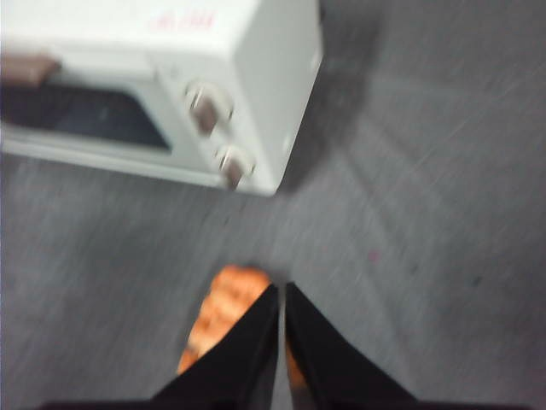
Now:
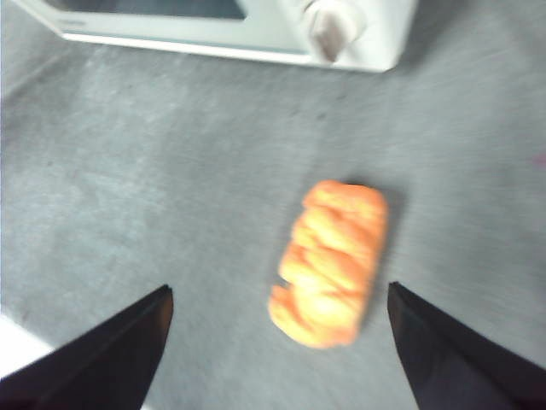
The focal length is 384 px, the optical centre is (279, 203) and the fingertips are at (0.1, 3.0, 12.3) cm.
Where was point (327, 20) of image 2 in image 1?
[231, 163]
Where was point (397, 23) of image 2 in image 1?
[277, 166]
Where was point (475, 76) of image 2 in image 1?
[332, 200]
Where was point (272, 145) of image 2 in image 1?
[186, 242]
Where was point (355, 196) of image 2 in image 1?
[250, 276]
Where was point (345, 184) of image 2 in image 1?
[243, 267]
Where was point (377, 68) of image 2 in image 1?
[265, 195]
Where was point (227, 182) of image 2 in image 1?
[145, 271]
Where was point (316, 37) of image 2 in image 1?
[223, 172]
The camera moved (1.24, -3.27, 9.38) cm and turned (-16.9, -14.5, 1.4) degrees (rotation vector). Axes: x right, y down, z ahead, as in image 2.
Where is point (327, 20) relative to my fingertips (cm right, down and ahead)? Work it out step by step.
Match in image 1: (231, 163)
Lens distortion: small, but there's too little parallax to triangulate reliably
Depth ≈ 22.4 cm
Right of the camera = (x − centre x) × depth ÷ focal length = (327 − 279) × 22.4 ÷ 384 = 2.8 cm
Down from the camera = (y − centre y) × depth ÷ focal length = (20 − 203) × 22.4 ÷ 384 = -10.7 cm
From the fingertips = (right, down, depth) − fingertips = (2.8, -10.7, 22.4) − (0.1, 3.0, 12.3) = (2.7, -13.7, 10.1) cm
Between the fingers? no
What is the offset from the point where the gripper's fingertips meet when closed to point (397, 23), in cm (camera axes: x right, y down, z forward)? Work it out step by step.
Match in image 1: (277, 166)
Lens distortion: small
Without the rotation = (277, 166) rotated by (16.9, 14.5, -1.4) degrees = (378, 40)
Parallax in x = 378 − 397 = -19 px
Pixels from centre = 378 − 279 = 99 px
Depth = (focal length × move right − pixels from centre × move ahead) ÷ parallax = (384 × 1.24 − 99 × 9.38) ÷ (-19) = (476.16 − 928.62) ÷ (-19) = -452.46 ÷ (-19) = 23.8 cm
Right of the camera = (x − centre x) × depth ÷ focal length = (397 − 279) × 23.8 ÷ 384 = 7.3 cm
Down from the camera = (y − centre y) × depth ÷ focal length = (23 − 203) × 23.8 ÷ 384 = -11.2 cm
From the fingertips = (right, down, depth) − fingertips = (7.3, -11.2, 23.8) − (0.1, 3.0, 12.3) = (7.2, -14.2, 11.5) cm
Between the fingers? no
